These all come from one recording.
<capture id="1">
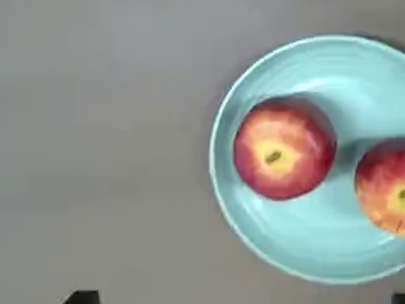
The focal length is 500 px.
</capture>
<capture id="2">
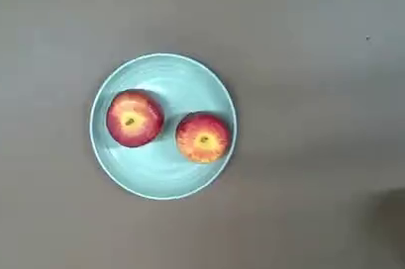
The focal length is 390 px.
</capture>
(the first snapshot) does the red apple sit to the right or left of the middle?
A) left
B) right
B)
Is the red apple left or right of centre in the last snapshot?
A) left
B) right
A)
